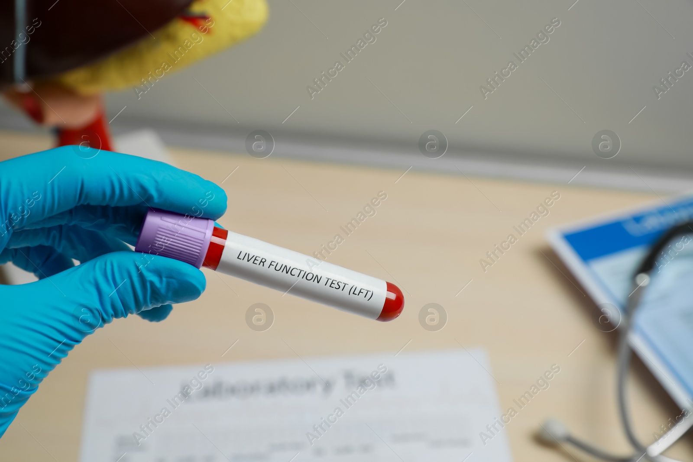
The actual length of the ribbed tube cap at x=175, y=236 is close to 2.1 cm.
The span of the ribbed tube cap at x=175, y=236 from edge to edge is 1.3 cm.
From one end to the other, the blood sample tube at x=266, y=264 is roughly 8.1 cm.
